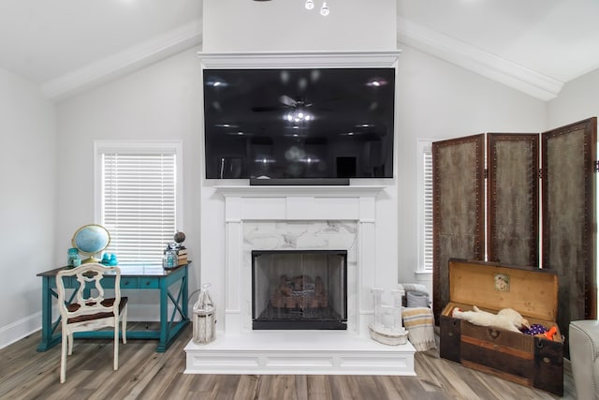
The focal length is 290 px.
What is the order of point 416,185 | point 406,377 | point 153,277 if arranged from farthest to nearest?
1. point 416,185
2. point 153,277
3. point 406,377

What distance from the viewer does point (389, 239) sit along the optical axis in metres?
2.80

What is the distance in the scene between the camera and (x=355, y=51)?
2764mm

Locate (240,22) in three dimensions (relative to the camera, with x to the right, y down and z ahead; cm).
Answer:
(-58, -173, 287)

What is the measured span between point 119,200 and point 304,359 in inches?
110

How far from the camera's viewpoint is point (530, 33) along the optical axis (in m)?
2.77

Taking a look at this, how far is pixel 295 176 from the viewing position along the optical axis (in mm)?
2764

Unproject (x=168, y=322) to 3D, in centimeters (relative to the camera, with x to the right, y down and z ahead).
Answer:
(-140, 131, 313)

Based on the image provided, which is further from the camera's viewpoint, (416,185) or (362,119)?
(416,185)

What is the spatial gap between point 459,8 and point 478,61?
28.9 inches

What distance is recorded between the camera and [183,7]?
9.88 feet

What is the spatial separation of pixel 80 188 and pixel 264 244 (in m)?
2.46

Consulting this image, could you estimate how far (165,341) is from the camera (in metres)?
2.86

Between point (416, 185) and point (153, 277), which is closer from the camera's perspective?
point (153, 277)

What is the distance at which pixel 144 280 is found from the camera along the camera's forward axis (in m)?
2.90

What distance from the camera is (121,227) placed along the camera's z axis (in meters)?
3.56

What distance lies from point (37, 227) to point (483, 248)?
476 cm

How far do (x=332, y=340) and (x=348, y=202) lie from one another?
126cm

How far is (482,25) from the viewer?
2889mm

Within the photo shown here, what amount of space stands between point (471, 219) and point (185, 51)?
3707 millimetres

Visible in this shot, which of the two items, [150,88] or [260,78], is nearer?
[260,78]

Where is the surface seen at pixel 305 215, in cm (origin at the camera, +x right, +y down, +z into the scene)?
(6, 15, 278)

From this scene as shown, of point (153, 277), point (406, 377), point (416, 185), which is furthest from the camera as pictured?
point (416, 185)
